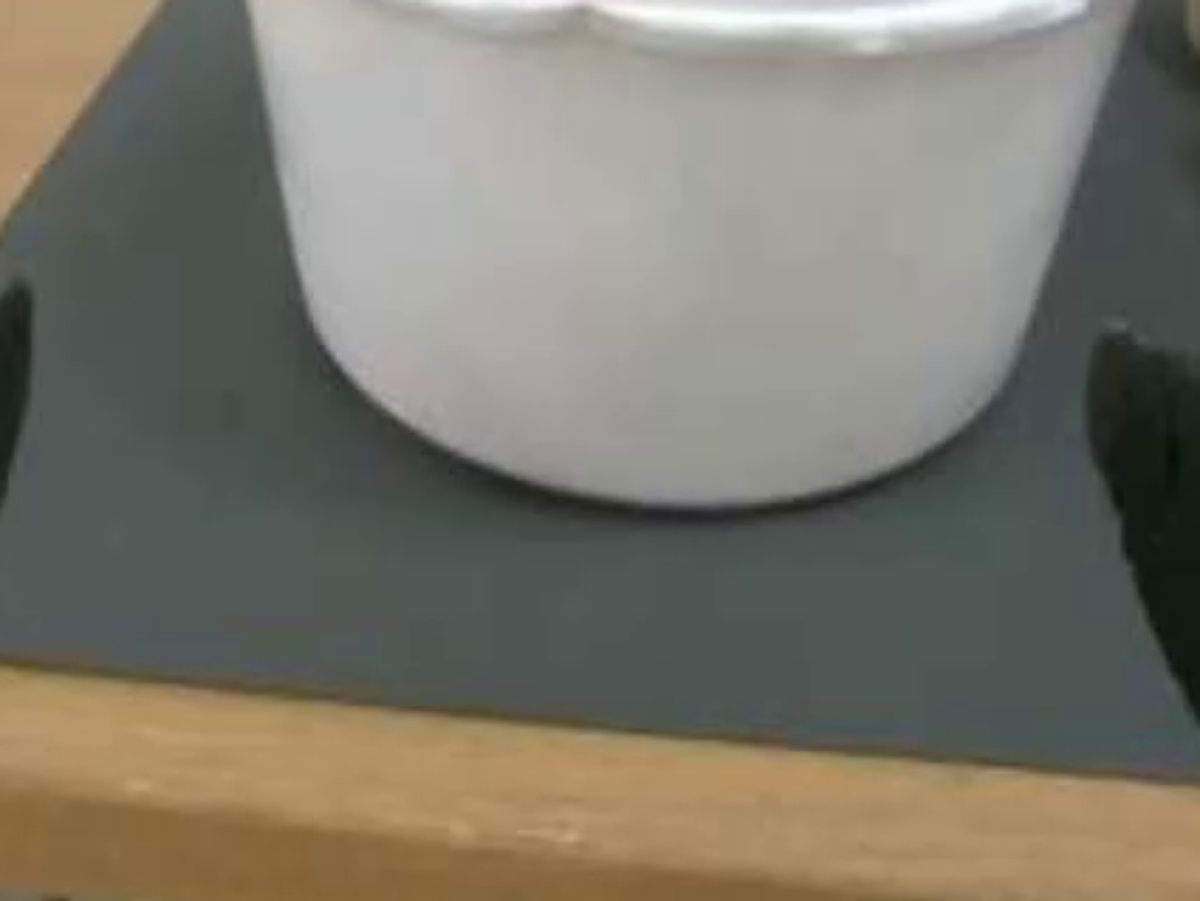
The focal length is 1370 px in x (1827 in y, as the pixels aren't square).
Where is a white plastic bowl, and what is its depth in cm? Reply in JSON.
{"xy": [690, 32], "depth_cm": 22.3}
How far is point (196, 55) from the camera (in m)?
0.472
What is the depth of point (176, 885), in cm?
25.7
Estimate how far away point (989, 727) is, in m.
0.249
